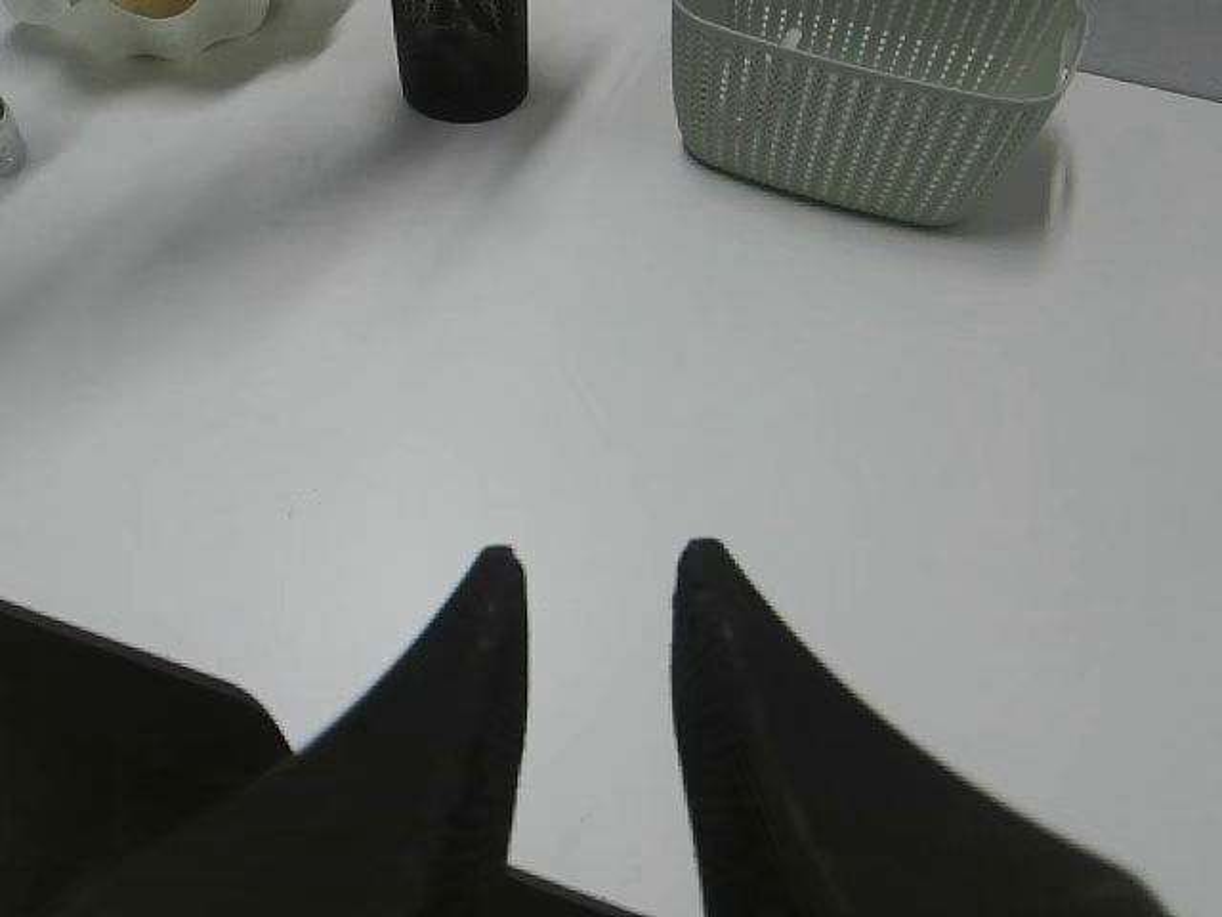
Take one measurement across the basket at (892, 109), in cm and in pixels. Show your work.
Actual span ~ 19.1 cm
Edge pixels: (676, 112), (1051, 112)
Span in pixels = 1051 - 676 = 375 px
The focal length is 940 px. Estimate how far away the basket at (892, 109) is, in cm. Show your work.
Distance = focal length * actual span / span in pixels = 940 * 19.1 / 375 = 47.9 cm
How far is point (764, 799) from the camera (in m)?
0.07
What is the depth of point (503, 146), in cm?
53.5
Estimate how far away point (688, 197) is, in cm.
52.1
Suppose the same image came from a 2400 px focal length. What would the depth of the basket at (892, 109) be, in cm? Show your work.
Distance = focal length * actual span / span in pixels = 2400 * 19.1 / 375 = 122.2 cm
